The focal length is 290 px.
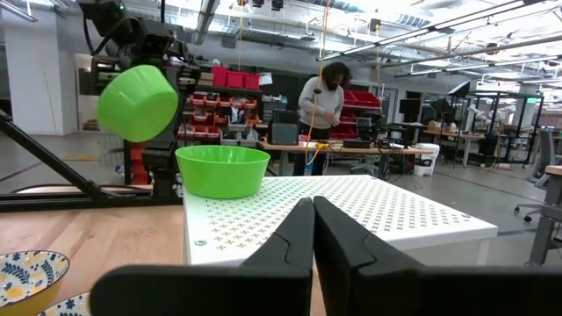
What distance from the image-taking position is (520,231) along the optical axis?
2672 millimetres

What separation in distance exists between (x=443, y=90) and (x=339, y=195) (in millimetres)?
6049

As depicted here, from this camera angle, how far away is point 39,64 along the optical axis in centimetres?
429.8

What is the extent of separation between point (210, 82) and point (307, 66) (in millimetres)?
3236

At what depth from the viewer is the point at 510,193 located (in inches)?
153.71

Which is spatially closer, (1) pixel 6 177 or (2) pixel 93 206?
(2) pixel 93 206

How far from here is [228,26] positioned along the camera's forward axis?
4523 millimetres

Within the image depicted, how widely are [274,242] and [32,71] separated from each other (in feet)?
19.131

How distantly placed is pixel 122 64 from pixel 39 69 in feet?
17.469

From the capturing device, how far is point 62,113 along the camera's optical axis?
4.502 m

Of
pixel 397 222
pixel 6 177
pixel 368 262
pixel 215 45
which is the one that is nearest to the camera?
pixel 368 262

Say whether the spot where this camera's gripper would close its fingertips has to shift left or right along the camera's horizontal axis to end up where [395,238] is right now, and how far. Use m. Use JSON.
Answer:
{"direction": "right", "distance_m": 0.094}

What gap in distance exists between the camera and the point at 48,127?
14.641ft

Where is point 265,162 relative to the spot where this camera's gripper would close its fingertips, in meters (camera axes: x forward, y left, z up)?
(0.242, 0.032, 0.014)

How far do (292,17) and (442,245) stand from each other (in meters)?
4.598

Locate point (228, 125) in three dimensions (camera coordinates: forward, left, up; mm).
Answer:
(2246, 428, 272)

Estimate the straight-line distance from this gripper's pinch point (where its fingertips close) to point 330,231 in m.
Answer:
0.032

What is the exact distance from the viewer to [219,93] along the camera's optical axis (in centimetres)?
228.8

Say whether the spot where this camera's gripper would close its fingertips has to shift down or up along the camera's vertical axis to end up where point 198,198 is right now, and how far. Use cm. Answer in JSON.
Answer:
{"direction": "down", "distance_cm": 2.7}

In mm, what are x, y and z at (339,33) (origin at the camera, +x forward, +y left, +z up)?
(4701, -932, 2085)

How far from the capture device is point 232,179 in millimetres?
320

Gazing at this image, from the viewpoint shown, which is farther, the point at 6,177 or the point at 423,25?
the point at 423,25

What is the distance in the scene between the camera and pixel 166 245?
0.527m

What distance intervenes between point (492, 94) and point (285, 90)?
3641mm

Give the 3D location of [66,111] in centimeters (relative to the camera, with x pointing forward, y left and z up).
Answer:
(455.9, 350.7, 78.5)

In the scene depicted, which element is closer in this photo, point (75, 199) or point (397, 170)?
point (75, 199)

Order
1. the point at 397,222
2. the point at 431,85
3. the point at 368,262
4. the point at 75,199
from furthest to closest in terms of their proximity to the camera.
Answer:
the point at 431,85, the point at 75,199, the point at 397,222, the point at 368,262
